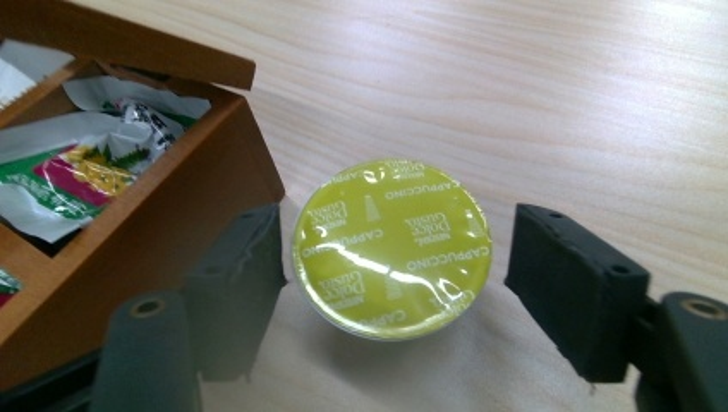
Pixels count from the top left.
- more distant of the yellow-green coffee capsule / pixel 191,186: Pixel 191,186
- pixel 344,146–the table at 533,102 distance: 0.088 metres
